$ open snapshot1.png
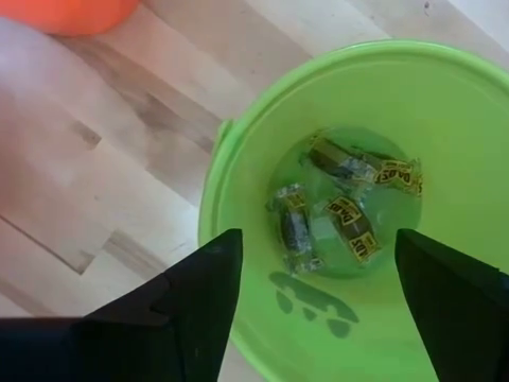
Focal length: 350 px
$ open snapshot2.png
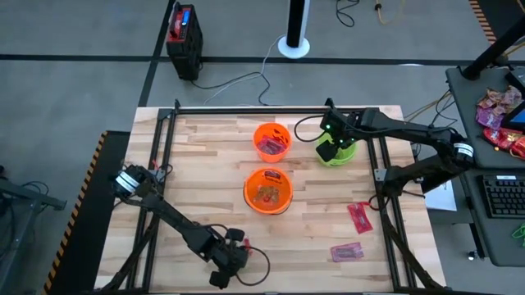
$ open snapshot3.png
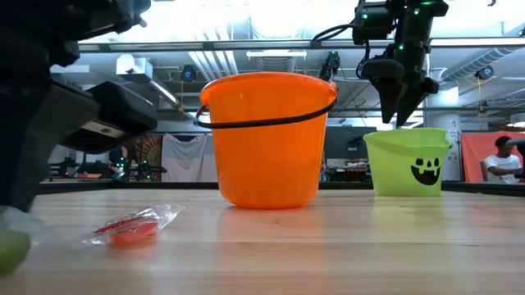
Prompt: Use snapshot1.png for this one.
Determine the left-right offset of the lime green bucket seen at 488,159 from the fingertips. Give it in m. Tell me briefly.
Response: 0.079 meters right, roughly.

